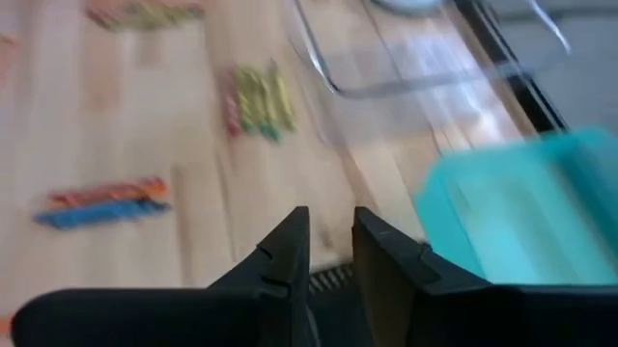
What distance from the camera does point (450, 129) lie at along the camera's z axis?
352 mm

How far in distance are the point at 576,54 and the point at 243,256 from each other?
0.488 m

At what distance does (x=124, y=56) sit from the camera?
349mm

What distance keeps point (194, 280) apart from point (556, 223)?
0.350 metres

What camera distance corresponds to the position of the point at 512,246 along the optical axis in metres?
0.299

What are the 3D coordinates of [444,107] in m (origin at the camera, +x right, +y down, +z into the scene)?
(0.160, -0.073, 0.365)

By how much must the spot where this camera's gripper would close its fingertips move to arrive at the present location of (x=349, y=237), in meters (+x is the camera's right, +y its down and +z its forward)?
(0.028, 0.043, 0.178)

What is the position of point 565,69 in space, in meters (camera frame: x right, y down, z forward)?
(0.325, -0.126, 0.391)

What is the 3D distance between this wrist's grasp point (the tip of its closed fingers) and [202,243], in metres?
0.197

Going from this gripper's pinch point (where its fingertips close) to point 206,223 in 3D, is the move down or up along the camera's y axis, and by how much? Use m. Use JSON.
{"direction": "down", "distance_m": 0.029}

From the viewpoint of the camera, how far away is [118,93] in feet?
1.074

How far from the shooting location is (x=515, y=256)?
294 millimetres

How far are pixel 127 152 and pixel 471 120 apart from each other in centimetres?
36.9

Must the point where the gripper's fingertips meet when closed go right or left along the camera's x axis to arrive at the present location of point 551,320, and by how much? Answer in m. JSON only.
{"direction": "right", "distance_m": 0.018}

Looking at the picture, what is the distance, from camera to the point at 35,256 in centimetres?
25.3

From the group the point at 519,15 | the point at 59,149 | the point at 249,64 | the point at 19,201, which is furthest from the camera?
the point at 519,15

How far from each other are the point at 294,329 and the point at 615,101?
50.5 centimetres

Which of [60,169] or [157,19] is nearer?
[60,169]

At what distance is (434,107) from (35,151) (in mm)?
412

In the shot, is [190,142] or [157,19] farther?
[157,19]

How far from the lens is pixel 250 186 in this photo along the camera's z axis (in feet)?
0.981

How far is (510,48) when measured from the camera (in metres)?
0.397

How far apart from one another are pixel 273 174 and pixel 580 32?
476 mm

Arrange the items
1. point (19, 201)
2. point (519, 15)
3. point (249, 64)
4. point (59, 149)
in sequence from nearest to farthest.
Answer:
1. point (19, 201)
2. point (59, 149)
3. point (249, 64)
4. point (519, 15)

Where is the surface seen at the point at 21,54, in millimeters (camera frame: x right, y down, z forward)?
(-307, -125, 336)

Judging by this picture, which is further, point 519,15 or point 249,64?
point 519,15

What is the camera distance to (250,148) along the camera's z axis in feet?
1.037
